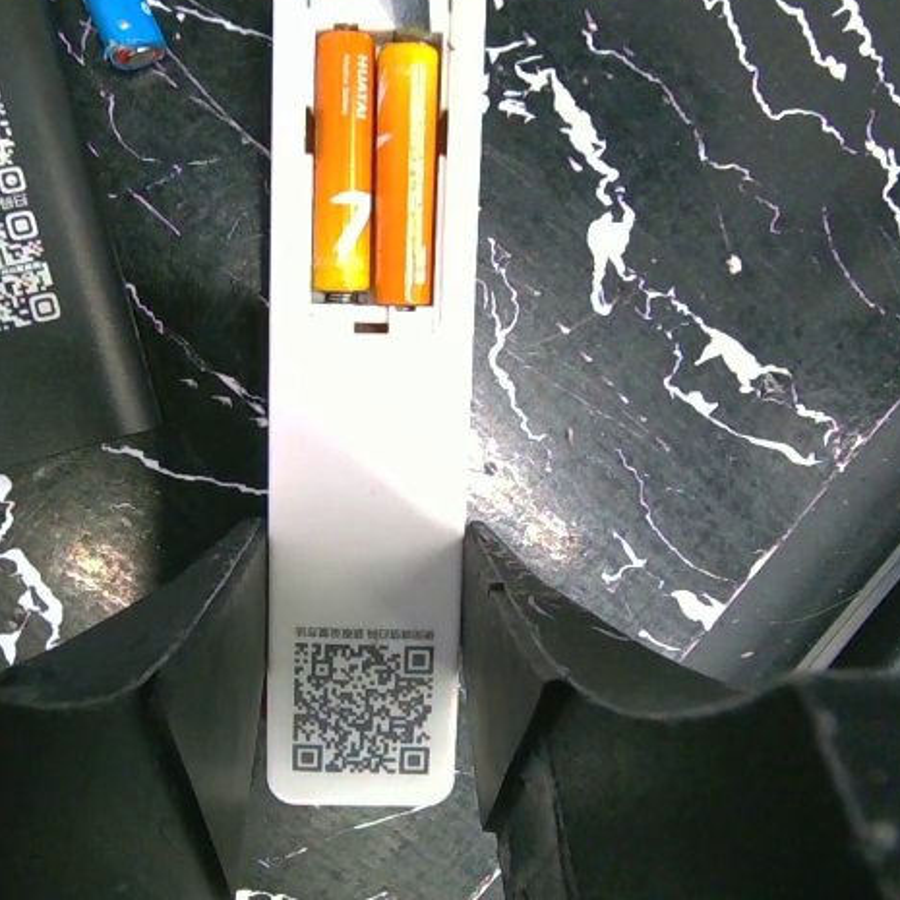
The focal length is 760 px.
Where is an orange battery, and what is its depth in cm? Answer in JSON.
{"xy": [345, 49], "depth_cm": 12.4}
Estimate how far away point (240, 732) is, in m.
0.104
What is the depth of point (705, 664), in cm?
19.2
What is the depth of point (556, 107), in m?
0.153
